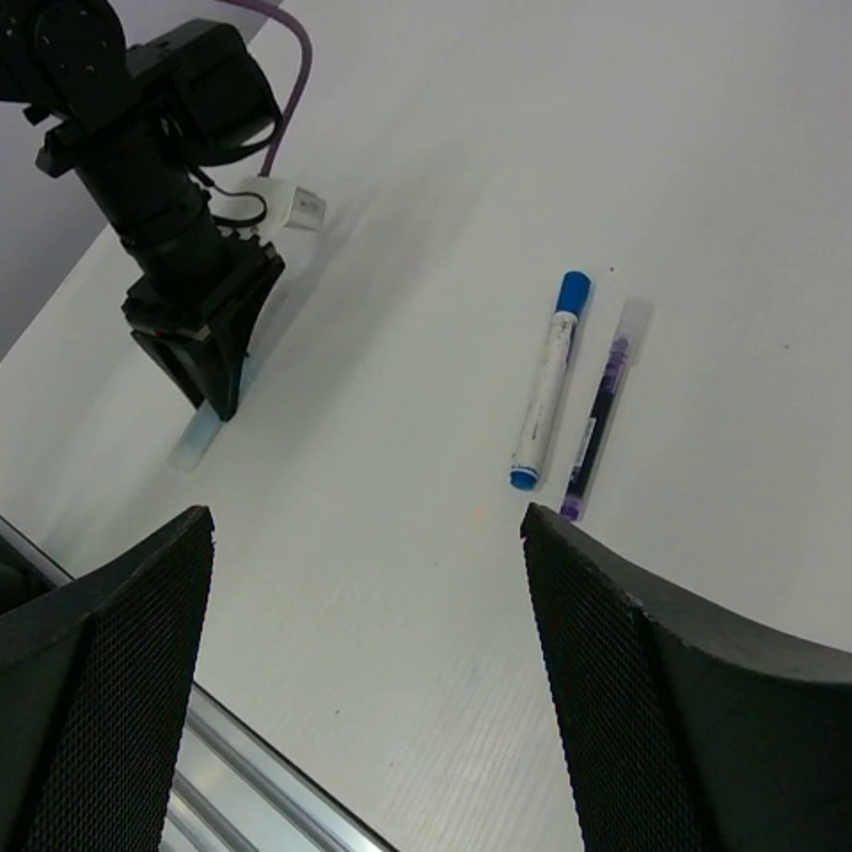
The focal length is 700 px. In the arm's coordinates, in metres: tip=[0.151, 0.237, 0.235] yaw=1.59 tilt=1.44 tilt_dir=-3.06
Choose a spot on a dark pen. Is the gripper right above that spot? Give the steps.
Dark pen: at (595, 425)
Where the gripper would land: (574, 706)
Gap right in the image ≈ 0.036 m
Gap up in the image ≈ 0.141 m
Image right, in the arm's axes = (cos(yaw), sin(yaw)) = (cos(1.59), sin(1.59)) = (-0.019, 1.000)
Image up, in the arm's axes = (-sin(yaw), cos(yaw)) = (-1.000, -0.019)
Move = gap right × image right + gap up × image up = 0.036 × (-0.019, 1.000) + 0.141 × (-1.000, -0.019) = (-0.142, 0.033) m
New position = tip + move = (0.151, 0.237) + (-0.142, 0.033) = (0.009, 0.270) m
Distance to move = √((-0.142)² + 0.033²) = 0.146 m
Lined up (within 0.02 m)? 0.146 ≥ 0.02, so no
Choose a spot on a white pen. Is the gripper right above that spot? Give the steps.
White pen: at (542, 389)
Where the gripper would land: (574, 706)
Gap right in the image ≈ 0.010 m (measured parallel to the ground, though from here the point appears left of the landing spot)
Gap up in the image ≈ 0.170 m
Image right, in the arm's axes = (cos(yaw), sin(yaw)) = (cos(1.59), sin(1.59)) = (-0.019, 1.000)
Image up, in the arm's axes = (-sin(yaw), cos(yaw)) = (-1.000, -0.019)
Move = gap right × image right + gap up × image up = 0.010 × (-0.019, 1.000) + 0.170 × (-1.000, -0.019) = (-0.170, 0.007) m
New position = tip + move = (0.151, 0.237) + (-0.170, 0.007) = (-0.019, 0.244) m
Distance to move = √((-0.170)² + 0.007²) = 0.170 m
Lined up (within 0.02 m)? 0.170 ≥ 0.02, so no
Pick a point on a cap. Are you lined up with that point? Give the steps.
Cap: at (192, 442)
Where the gripper would land: (574, 706)
Gap right in the image ≈ -0.247 m
Gap up in the image ≈ 0.205 m
Image right, in the arm's axes = (cos(yaw), sin(yaw)) = (cos(1.59), sin(1.59)) = (-0.019, 1.000)
Image up, in the arm's axes = (-sin(yaw), cos(yaw)) = (-1.000, -0.019)
Move = gap right × image right + gap up × image up = -0.247 × (-0.019, 1.000) + 0.205 × (-1.000, -0.019) = (-0.200, -0.251) m
New position = tip + move = (0.151, 0.237) + (-0.200, -0.251) = (-0.049, -0.014) m
Distance to move = √((-0.200)² + (-0.251)²) = 0.321 m
Lined up (within 0.02 m)? 0.321 ≥ 0.02, so no
